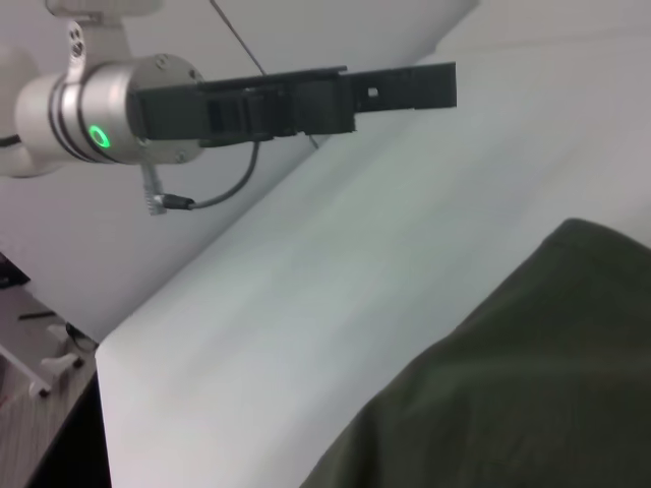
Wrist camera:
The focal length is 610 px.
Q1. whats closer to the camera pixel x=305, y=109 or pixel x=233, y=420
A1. Pixel x=305, y=109

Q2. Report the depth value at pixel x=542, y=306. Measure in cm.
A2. 29.6 centimeters

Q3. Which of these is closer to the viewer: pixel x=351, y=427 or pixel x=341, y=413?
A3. Pixel x=351, y=427

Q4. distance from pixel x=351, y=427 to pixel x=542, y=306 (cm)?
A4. 11.7 centimeters

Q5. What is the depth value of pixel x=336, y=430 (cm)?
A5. 40.4 centimeters

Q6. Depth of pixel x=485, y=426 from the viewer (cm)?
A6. 26.3 centimeters

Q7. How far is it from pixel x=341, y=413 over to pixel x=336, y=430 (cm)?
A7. 1.3 centimeters

